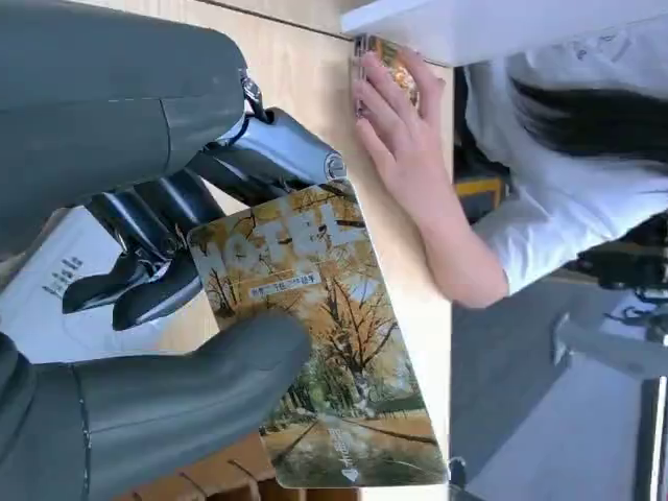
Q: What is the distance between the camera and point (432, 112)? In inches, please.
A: 14.9 in
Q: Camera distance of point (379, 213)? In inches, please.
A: 16.1 in
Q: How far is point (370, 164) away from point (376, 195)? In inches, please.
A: 1.1 in
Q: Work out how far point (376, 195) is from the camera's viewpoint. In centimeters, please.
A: 40.3 cm
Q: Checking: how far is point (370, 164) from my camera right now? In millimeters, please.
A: 393 mm
